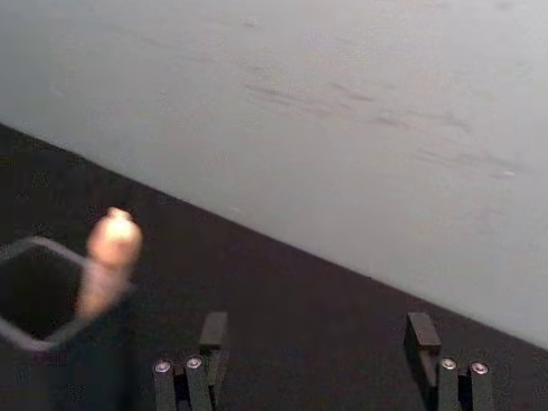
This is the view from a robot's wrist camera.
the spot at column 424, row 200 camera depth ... 16.4 inches
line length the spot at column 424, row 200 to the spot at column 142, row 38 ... 13.9 inches
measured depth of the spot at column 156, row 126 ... 20.9 inches
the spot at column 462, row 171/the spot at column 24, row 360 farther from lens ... the spot at column 462, row 171
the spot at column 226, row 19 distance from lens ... 17.3 inches
